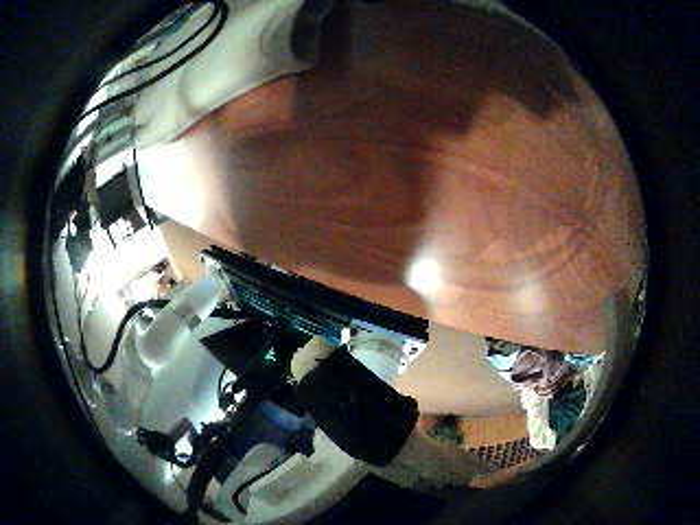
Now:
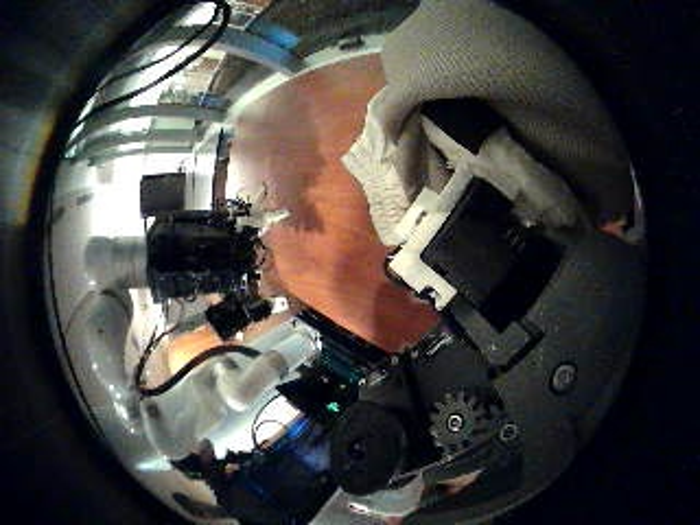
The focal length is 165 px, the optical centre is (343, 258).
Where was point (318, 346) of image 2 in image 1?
[226, 282]
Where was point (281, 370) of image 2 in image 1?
[187, 317]
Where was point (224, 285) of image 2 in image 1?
moved
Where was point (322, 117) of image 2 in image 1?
out of view
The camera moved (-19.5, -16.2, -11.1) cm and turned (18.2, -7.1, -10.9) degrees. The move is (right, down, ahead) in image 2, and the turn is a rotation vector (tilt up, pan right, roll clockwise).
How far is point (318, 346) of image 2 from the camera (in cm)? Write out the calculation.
Match in image 1: (226, 282)
Lens distortion: too large to triangulate
Depth by eye ≈ 49.8 cm
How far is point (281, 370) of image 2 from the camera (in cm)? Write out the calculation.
Match in image 1: (187, 317)
Lens distortion: too large to triangulate
Depth by eye ≈ 39.4 cm
